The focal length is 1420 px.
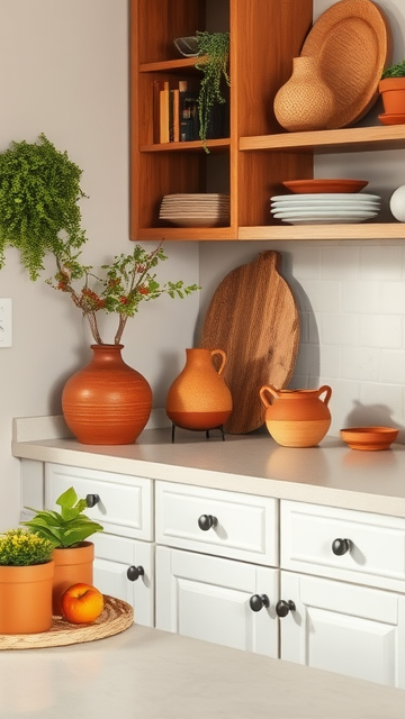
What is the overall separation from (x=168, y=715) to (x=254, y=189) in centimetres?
266

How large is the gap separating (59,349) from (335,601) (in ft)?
4.62

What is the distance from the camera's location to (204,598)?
3716 mm

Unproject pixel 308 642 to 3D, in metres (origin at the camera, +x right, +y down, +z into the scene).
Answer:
(0.26, 0.69, 3.45)

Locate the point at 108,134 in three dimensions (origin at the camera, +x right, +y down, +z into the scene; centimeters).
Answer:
(-30, -71, 446)

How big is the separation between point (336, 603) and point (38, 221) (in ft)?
4.97

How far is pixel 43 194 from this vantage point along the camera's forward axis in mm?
4171

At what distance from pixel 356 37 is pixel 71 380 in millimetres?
1313

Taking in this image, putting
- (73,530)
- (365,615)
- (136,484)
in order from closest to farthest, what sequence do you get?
(73,530)
(365,615)
(136,484)

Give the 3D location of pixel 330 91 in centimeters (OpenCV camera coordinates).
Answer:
(36, -76, 399)

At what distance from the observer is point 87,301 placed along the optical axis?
4.35m

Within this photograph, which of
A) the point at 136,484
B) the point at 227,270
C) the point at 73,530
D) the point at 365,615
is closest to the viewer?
the point at 73,530

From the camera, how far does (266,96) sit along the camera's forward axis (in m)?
4.19

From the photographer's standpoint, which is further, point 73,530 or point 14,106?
point 14,106

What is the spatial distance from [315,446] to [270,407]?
0.56ft

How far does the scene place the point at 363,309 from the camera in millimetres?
4186

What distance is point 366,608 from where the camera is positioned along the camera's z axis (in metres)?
3.30

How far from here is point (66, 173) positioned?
4266 mm

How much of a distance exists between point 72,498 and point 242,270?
2399 millimetres

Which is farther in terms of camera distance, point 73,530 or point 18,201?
point 18,201

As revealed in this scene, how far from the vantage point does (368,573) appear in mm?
3282

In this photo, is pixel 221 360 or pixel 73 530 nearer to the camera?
pixel 73 530

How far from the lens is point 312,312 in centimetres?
435
